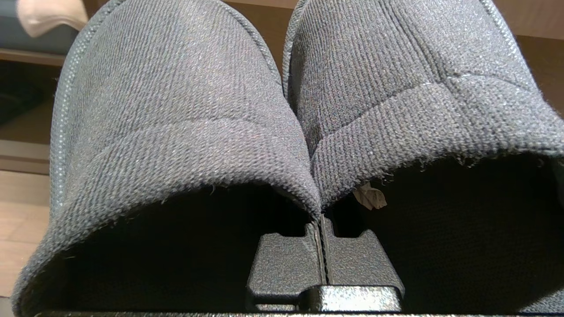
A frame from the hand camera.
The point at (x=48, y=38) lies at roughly 27.4 inches from the camera.
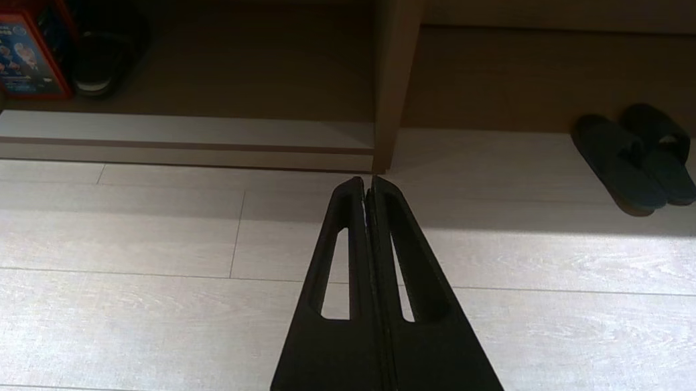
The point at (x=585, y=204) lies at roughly 35.6 inches from the camera.
